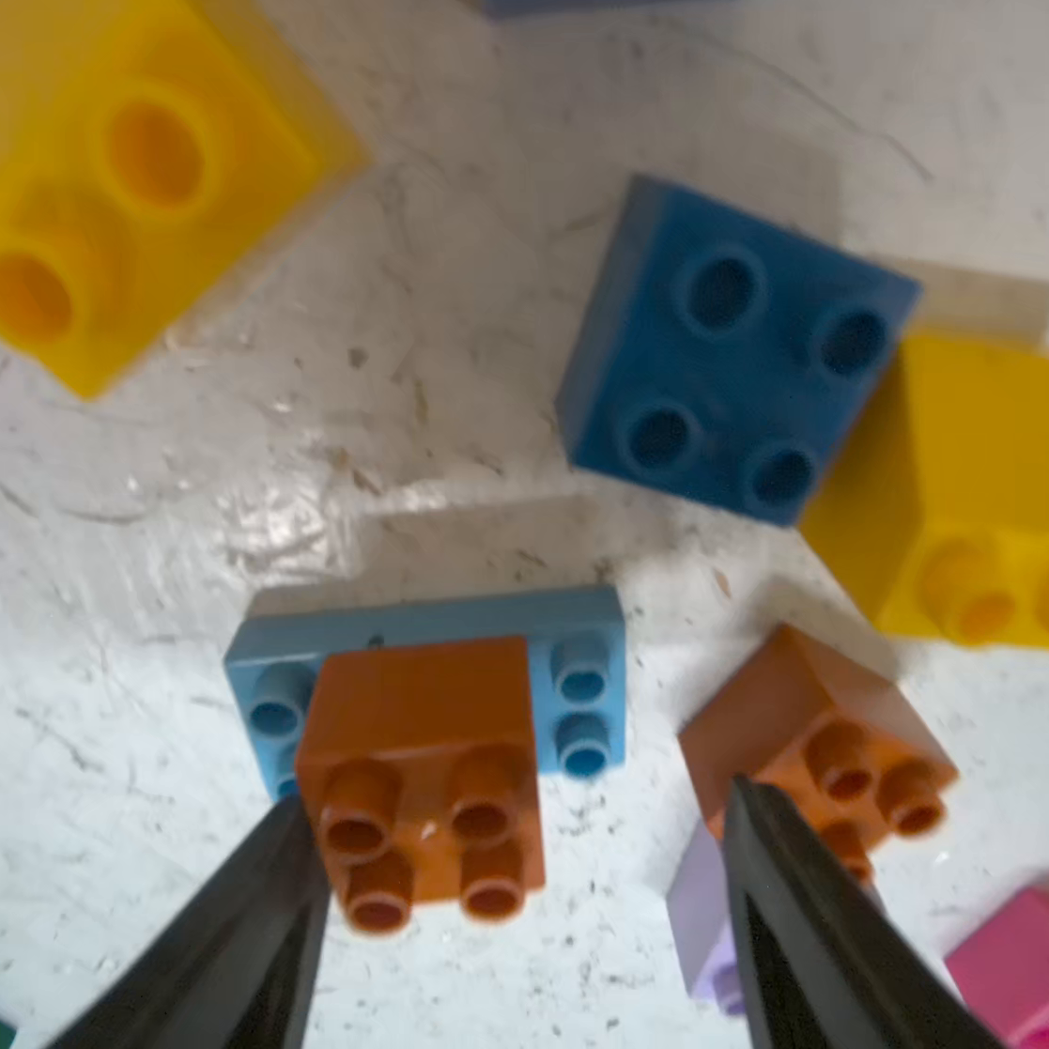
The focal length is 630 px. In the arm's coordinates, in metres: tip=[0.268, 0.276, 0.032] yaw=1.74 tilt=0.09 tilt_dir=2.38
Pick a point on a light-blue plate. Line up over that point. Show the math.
Light-blue plate: pixel (580, 694)
Going straight down, the gripper lands at: (522, 833)
Gap right in the image ≈ 0.010 m
Gap up in the image ≈ 0.012 m
Image right, in the arm's axes = (cos(yaw), sin(yaw)) = (cos(1.74), sin(1.74)) = (-0.168, 0.986)
Image up, in the arm's axes = (-sin(yaw), cos(yaw)) = (-0.986, -0.168)
Move = gap right · image right + gap up · image up = 0.010 · (-0.168, 0.986) + 0.012 · (-0.986, -0.168) = (-0.014, 0.008) m
Goal = tip + move = (0.268, 0.276) + (-0.014, 0.008) = (0.254, 0.284) m
Distance to move = √((-0.014)² + 0.008²) = 0.016 m
Lined up before moving (within 0.02 m)? 0.016 < 0.02, so yes
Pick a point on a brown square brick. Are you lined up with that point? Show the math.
Brown square brick: pixel (427, 751)
Going straight down, the gripper lands at: (522, 833)
Gap right in the image ≈ -0.013 m
Gap up in the image ≈ 0.019 m
Image right, in the arm's axes = (cos(yaw), sin(yaw)) = (cos(1.74), sin(1.74)) = (-0.168, 0.986)
Image up, in the arm's axes = (-sin(yaw), cos(yaw)) = (-0.986, -0.168)
Move = gap right · image right + gap up · image up = -0.013 · (-0.168, 0.986) + 0.019 · (-0.986, -0.168) = (-0.017, -0.016) m
Goal = tip + move = (0.268, 0.276) + (-0.017, -0.016) = (0.251, 0.260) m
Distance to move = √((-0.017)² + (-0.016)²) = 0.023 m
Lined up (within 0.02 m)? 0.023 ≥ 0.02, so no
